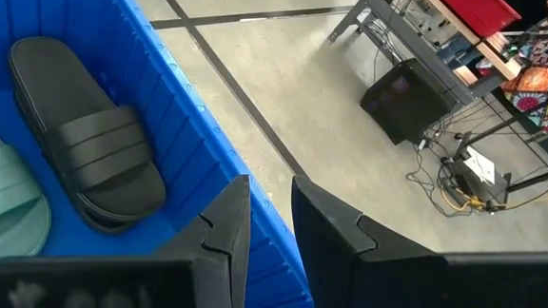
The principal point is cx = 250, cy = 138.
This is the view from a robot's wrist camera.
Operator: Give me the signed offset of the black slide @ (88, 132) from the camera along each of the axes x right, y up, z backward, in inches.
Robot: (-7.3, 0.1, -14.1)
